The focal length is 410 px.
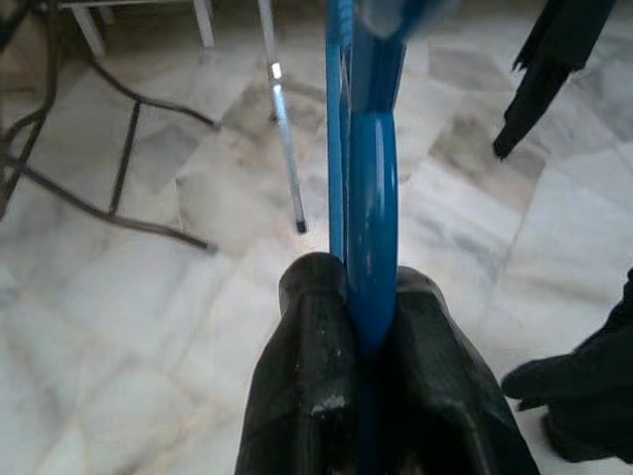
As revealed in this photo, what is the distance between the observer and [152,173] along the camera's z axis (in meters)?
1.056

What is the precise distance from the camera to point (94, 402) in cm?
75.1

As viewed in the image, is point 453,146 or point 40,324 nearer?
point 40,324

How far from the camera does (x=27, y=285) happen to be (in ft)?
2.890

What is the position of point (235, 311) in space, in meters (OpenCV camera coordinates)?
(-0.170, 0.155, 0.842)

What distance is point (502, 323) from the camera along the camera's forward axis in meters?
0.832

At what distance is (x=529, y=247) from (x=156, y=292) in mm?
849

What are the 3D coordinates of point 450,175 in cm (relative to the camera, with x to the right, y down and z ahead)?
(35.6, -16.5, 106.3)

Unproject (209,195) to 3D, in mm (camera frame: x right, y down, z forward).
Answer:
(-270, -106, 1014)

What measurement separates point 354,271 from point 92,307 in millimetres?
931

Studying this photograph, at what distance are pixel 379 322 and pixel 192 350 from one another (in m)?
0.803

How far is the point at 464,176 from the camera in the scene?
3.487ft

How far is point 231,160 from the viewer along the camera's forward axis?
108.5 centimetres

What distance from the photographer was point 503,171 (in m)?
1.074

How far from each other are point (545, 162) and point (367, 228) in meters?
1.220

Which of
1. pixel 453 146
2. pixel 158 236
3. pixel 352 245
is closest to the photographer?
pixel 352 245

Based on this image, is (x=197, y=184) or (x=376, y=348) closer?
(x=376, y=348)

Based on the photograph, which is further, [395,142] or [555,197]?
[555,197]

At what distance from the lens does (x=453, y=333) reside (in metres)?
0.064

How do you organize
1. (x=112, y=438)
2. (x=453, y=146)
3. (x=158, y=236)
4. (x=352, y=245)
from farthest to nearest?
(x=453, y=146) > (x=158, y=236) > (x=112, y=438) > (x=352, y=245)

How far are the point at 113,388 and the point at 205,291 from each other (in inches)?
9.72

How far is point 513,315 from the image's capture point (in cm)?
84.1

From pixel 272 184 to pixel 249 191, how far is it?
0.201ft
